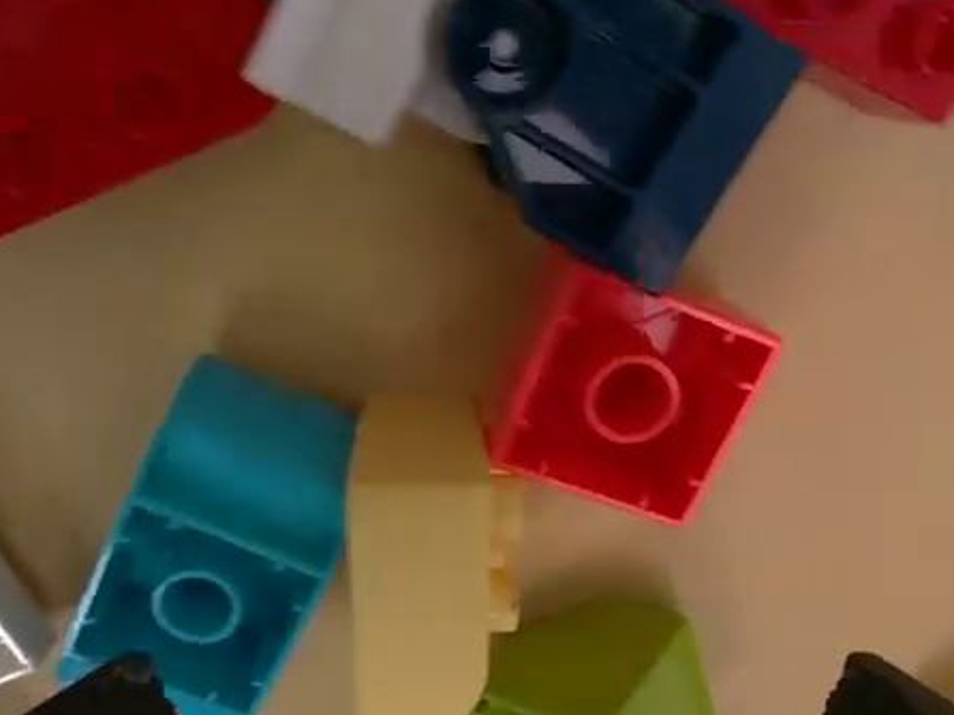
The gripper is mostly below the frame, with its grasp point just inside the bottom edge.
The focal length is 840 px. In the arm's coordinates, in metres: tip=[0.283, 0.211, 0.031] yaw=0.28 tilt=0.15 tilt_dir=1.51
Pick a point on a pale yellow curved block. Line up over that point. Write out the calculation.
Pale yellow curved block: at (418, 572)
Spot straight below the gripper: (485, 584)
Error right in the image ≈ -0.010 m
Error up in the image ≈ 0.003 m
Image right, in the arm's axes = (cos(yaw), sin(yaw)) = (cos(0.28), sin(0.28)) = (0.961, 0.276)
Image up, in the arm's axes = (-sin(yaw), cos(yaw)) = (-0.276, 0.961)
Move = error right × image right + error up × image up = -0.010 × (0.961, 0.276) + 0.003 × (-0.276, 0.961) = (-0.010, 0.000) m
New position = tip + move = (0.283, 0.211) + (-0.010, 0.000) = (0.273, 0.211) m
Distance to move = √((-0.010)² + 0.000²) = 0.010 m
Lined up before moving (within 0.02 m)? 0.010 < 0.02, so yes
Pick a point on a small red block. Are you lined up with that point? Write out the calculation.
Small red block: at (636, 403)
Spot straight below the gripper: (485, 584)
Error right in the image ≈ 0.023 m
Error up in the image ≈ 0.022 m
Image right, in the arm's axes = (cos(yaw), sin(yaw)) = (cos(0.28), sin(0.28)) = (0.961, 0.276)
Image up, in the arm's axes = (-sin(yaw), cos(yaw)) = (-0.276, 0.961)
Move = error right × image right + error up × image up = 0.023 × (0.961, 0.276) + 0.022 × (-0.276, 0.961) = (0.016, 0.027) m
New position = tip + move = (0.283, 0.211) + (0.016, 0.027) = (0.299, 0.238) m
Distance to move = √(0.016² + 0.027²) = 0.031 m
Lined up (within 0.02 m)? 0.031 ≥ 0.02, so no
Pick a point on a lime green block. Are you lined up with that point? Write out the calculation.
Lime green block: at (614, 713)
Spot straight below the gripper: (485, 584)
Error right in the image ≈ 0.021 m
Error up in the image ≈ -0.029 m
Image right, in the arm's axes = (cos(yaw), sin(yaw)) = (cos(0.28), sin(0.28)) = (0.961, 0.276)
Image up, in the arm's axes = (-sin(yaw), cos(yaw)) = (-0.276, 0.961)
Move = error right × image right + error up × image up = 0.021 × (0.961, 0.276) + (-0.029) × (-0.276, 0.961) = (0.028, -0.022) m
New position = tip + move = (0.283, 0.211) + (0.028, -0.022) = (0.311, 0.189) m
Distance to move = √(0.028² + (-0.022)²) = 0.036 m
Lined up (within 0.02 m)? 0.036 ≥ 0.02, so no
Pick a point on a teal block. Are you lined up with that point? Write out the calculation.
Teal block: at (208, 549)
Spot straight below the gripper: (485, 584)
Error right in the image ≈ -0.042 m
Error up in the image ≈ 0.001 m
Image right, in the arm's axes = (cos(yaw), sin(yaw)) = (cos(0.28), sin(0.28)) = (0.961, 0.276)
Image up, in the arm's axes = (-sin(yaw), cos(yaw)) = (-0.276, 0.961)
Move = error right × image right + error up × image up = -0.042 × (0.961, 0.276) + 0.001 × (-0.276, 0.961) = (-0.041, -0.011) m
New position = tip + move = (0.283, 0.211) + (-0.041, -0.011) = (0.242, 0.200) m
Distance to move = √((-0.041)² + (-0.011)²) = 0.042 m
Lined up (within 0.02 m)? 0.042 ≥ 0.02, so no
